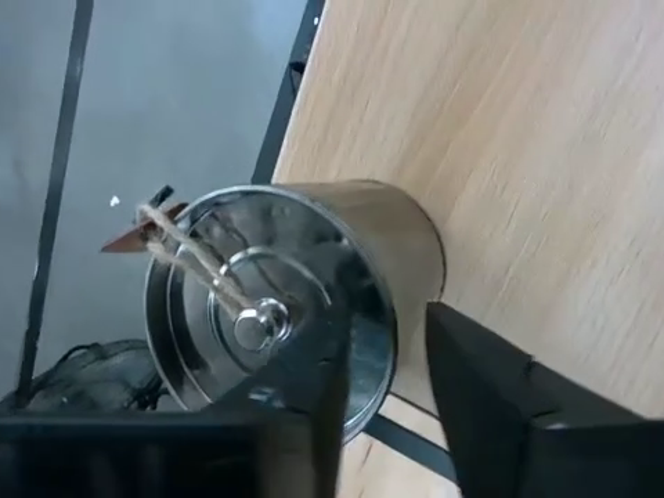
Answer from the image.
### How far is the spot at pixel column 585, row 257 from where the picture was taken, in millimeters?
around 166 millimeters

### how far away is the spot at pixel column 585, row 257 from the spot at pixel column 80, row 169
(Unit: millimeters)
around 1651 millimeters

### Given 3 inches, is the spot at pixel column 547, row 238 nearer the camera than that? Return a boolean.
false

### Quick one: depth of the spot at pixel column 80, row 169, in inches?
around 59.3 inches

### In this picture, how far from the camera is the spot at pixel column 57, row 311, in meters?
around 1.658 meters

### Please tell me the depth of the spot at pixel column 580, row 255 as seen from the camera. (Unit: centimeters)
around 16.6 centimeters

